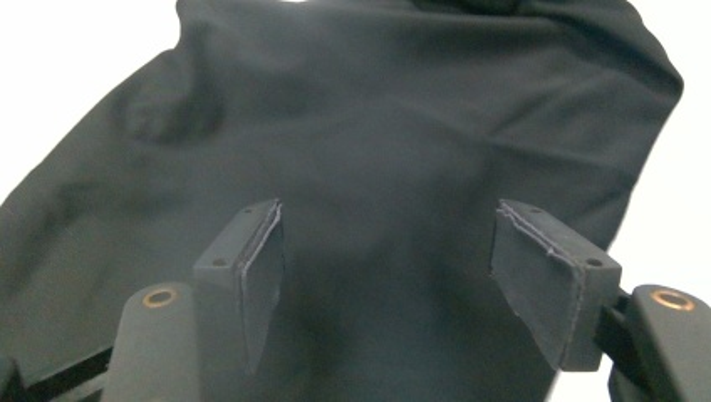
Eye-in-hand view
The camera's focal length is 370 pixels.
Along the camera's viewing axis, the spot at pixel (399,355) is 113 mm out.
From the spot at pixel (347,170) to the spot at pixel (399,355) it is 74 mm.
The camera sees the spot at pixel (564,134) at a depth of 155 mm.
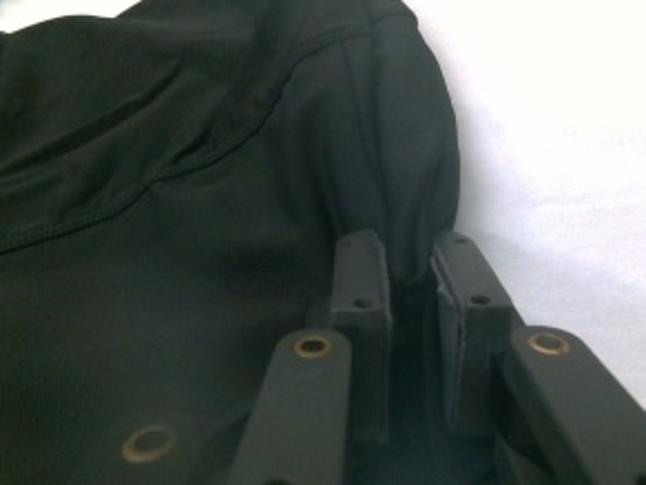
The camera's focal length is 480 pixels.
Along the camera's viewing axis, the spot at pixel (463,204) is 139 mm out.
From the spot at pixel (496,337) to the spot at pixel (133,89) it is 179 mm.
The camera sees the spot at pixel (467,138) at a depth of 150 mm.
